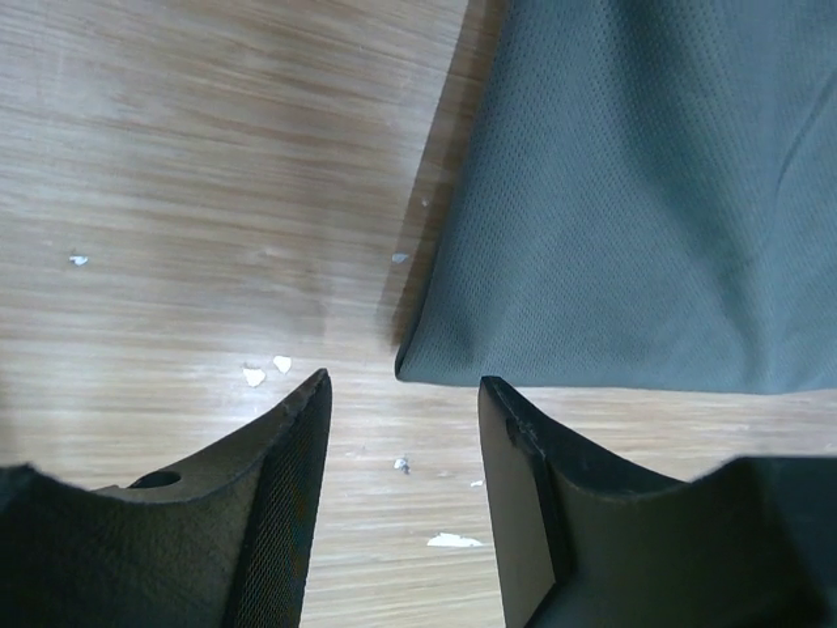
Estimate the left/right move needed to align the gripper with the grey cloth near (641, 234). -> Best guess: 2.8 in to the right.
